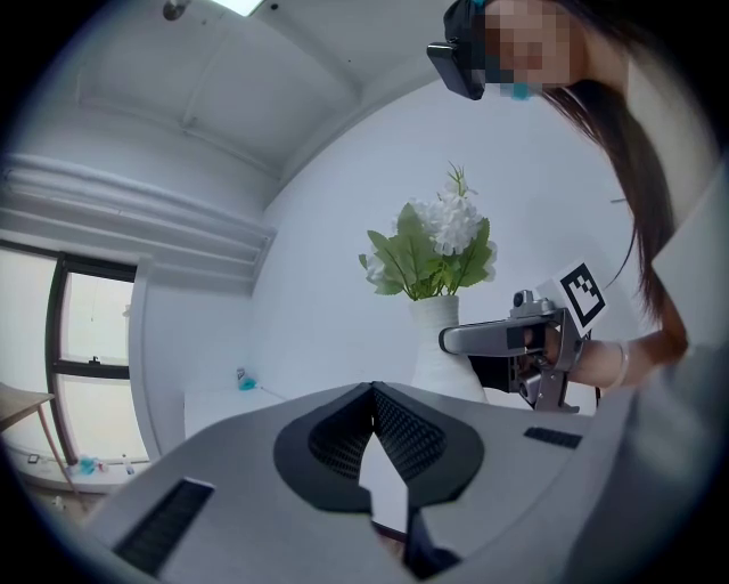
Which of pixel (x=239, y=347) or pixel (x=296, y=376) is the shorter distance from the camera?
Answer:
pixel (x=296, y=376)
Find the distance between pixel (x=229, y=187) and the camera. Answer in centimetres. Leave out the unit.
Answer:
119.8
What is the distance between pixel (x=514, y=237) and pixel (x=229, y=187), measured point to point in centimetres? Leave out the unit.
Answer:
205.4
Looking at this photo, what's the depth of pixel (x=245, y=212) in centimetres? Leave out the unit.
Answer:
133.5
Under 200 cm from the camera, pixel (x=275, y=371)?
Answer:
yes
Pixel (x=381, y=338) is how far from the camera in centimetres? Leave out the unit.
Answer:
62.3
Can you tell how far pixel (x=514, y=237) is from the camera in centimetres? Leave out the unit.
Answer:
43.2
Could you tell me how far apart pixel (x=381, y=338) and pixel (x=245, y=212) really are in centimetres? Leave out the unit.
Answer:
165.7
